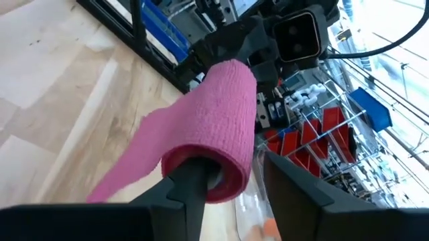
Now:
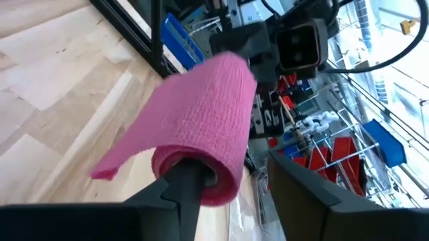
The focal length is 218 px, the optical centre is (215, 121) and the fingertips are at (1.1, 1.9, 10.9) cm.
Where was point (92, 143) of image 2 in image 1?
[87, 138]
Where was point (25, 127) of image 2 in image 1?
[10, 128]
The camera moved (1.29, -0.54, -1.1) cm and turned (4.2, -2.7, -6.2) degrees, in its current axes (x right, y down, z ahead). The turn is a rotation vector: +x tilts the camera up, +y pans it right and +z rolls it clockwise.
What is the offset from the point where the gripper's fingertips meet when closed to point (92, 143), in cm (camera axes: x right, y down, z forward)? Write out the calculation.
Match in image 1: (87, 138)
Lens distortion: small
With the camera's turn undone = (87, 138) rotated by (-4.2, 2.7, 6.2) degrees = (98, 140)
Disparity in x = 98 − 92 = 6 px, too small to triangulate
Estimated depth ≈ 29.2 cm
Right of the camera = (x − centre x) × depth / focal length = (92 − 215) × 29.2 / 218 = -16.5 cm
Down from the camera = (y − centre y) × depth / focal length = (143 − 121) × 29.2 / 218 = 2.9 cm
Offset = (right, down, depth) − fingertips = (-16.5, 2.9, 29.2) − (1.1, 1.9, 10.9) = (-17.6, 1.0, 18.3) cm
Between the fingers? no
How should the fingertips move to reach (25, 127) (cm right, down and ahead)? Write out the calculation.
Match in image 1: (10, 128)
Lens distortion: small
With the camera's turn undone = (10, 128) rotated by (-4.2, 2.7, 6.2) degrees = (28, 123)
Disparity in y = 123 − 127 = -4 px, too small to triangulate
Estimated depth ≈ 23.1 cm
Right of the camera ≈ -20.4 cm
Down from the camera ≈ 0.7 cm
Offset = (right, down, depth) − fingertips = (-20.4, 0.7, 23.1) − (1.1, 1.9, 10.9) = (-21.5, -1.2, 12.2) cm
Between the fingers? no
